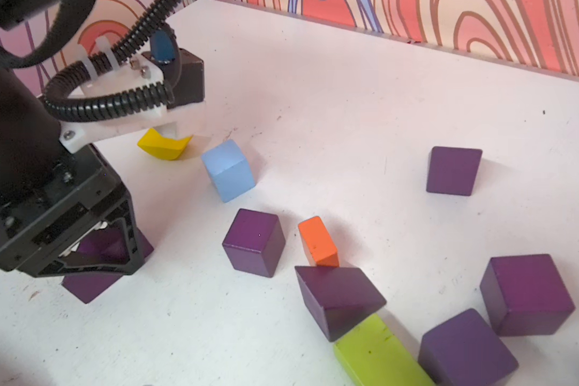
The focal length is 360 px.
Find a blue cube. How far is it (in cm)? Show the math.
Location: (225, 161)
Opposite edges: (217, 146), (241, 193)
Size in pixels = sqrt((241 - 217)^2 + (193 - 146)^2) = 53 px
Physical size: about 4.1 cm
Distance = focal length * physical size / size in pixels = 360 * 4.1 / 53 = 27.8 cm
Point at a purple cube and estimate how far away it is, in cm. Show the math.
Location: (465, 357)
Opposite edges: (436, 383), (495, 334)
Size in pixels = sqrt((495 - 436)^2 + (383 - 334)^2) = 77 px
Physical size: about 3.5 cm
Distance = focal length * physical size / size in pixels = 360 * 3.5 / 77 = 16.4 cm
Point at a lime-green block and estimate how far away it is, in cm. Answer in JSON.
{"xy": [393, 382], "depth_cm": 17.8}
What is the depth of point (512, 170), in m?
0.267
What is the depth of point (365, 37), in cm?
42.7
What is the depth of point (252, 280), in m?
0.248
